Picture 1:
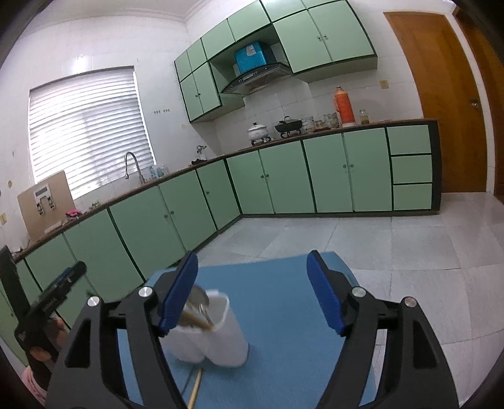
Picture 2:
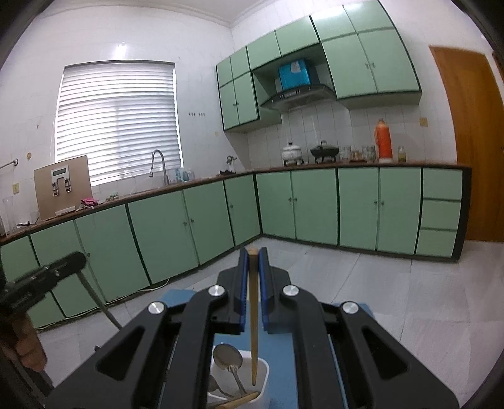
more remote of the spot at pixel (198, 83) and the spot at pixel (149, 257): spot at pixel (198, 83)
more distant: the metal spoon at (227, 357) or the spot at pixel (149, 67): spot at pixel (149, 67)
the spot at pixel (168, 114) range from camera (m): 1.9
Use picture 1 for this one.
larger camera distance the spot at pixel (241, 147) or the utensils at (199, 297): spot at pixel (241, 147)
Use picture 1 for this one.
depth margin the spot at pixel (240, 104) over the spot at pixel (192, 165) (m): 0.4
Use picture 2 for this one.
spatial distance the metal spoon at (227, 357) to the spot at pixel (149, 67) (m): 2.5
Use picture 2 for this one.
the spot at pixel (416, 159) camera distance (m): 1.3
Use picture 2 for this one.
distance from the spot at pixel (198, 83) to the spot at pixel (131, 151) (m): 1.2
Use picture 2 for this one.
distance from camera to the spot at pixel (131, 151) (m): 1.6
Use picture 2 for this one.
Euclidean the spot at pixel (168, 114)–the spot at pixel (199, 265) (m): 1.6
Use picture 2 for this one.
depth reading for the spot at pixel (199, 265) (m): 1.6
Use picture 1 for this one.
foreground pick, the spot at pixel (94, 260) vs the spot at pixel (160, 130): spot at pixel (94, 260)
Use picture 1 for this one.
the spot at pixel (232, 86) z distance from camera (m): 1.8
